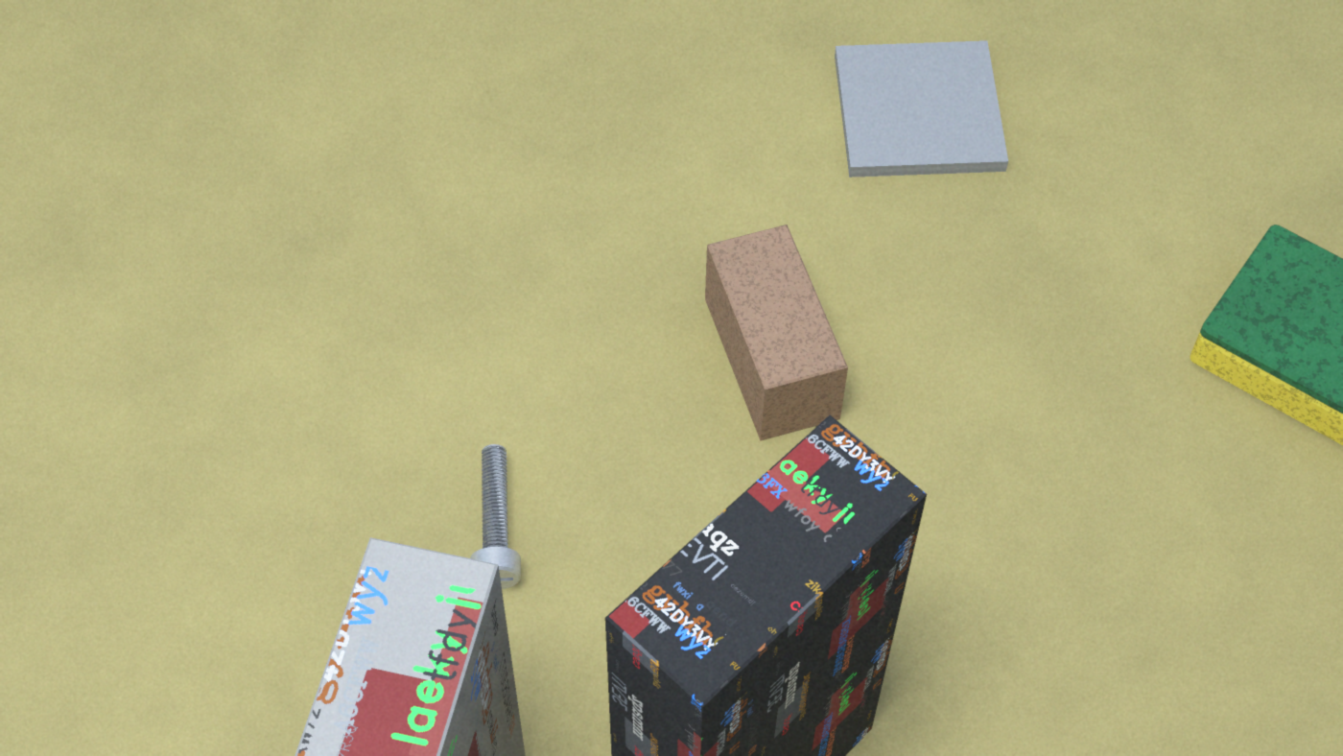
- What's the depth to the tile near 920,108?
A) 1.285 m
B) 0.895 m
- B
- Tell me which of the box near 774,332 and point 387,744 is more distant from the lens.
A) point 387,744
B) the box near 774,332
- B
- What's the length of the vector from the box near 774,332 to the tile near 920,108?
A) 0.158 m
B) 0.037 m
C) 0.076 m
D) 0.018 m
- A
- Please compute the straight-line distance between the bolt near 497,517 and point 1227,84.
A) 0.387 m
B) 0.226 m
- A
- Looking at this photo, what's the depth of the bolt near 497,517?
A) 1.332 m
B) 0.779 m
C) 0.455 m
D) 2.277 m
- B
- Which of these two is further from the camera: point 1227,84, point 403,598?
A) point 1227,84
B) point 403,598
- A
- I'd like to know the distance between point 56,643 and point 1336,293.
A) 0.516 m
B) 1.017 m
C) 0.262 m
- A
- How much distance separates the camera from point 920,542?
A) 0.458 m
B) 0.266 m
C) 0.790 m
- C
